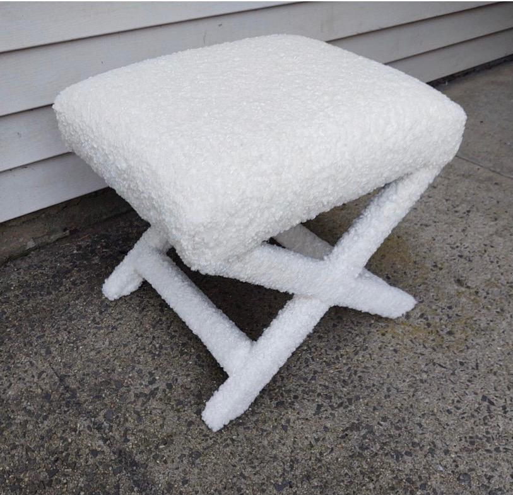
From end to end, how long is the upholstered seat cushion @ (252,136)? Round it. approximately 54cm
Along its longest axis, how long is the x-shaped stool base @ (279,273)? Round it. approximately 56cm
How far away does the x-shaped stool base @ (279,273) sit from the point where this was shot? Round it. approximately 124cm
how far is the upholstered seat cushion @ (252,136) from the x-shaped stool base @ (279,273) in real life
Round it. approximately 23cm
